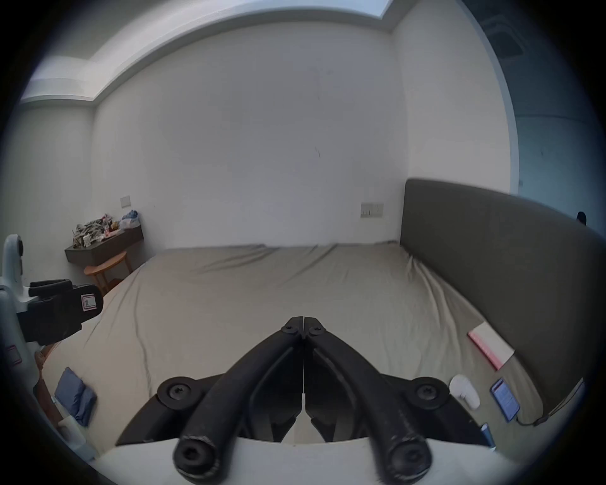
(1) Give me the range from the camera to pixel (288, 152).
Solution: 43.1 in.
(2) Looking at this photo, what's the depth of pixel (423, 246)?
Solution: 37.9 in.
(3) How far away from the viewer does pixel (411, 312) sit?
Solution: 23.9 in.
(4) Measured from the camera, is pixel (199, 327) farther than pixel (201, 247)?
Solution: Nope.
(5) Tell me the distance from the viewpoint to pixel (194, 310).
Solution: 25.4 in.
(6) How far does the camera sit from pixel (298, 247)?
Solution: 50.3 in.
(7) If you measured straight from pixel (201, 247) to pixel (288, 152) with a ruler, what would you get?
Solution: 39.3 in.
